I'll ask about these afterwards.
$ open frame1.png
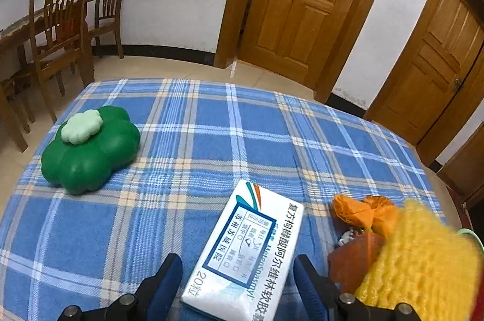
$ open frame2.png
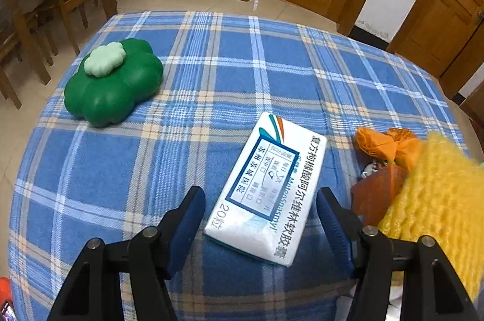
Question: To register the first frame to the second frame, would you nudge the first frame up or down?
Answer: up

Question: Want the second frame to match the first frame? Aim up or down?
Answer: up

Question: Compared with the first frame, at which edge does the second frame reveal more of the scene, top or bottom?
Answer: bottom

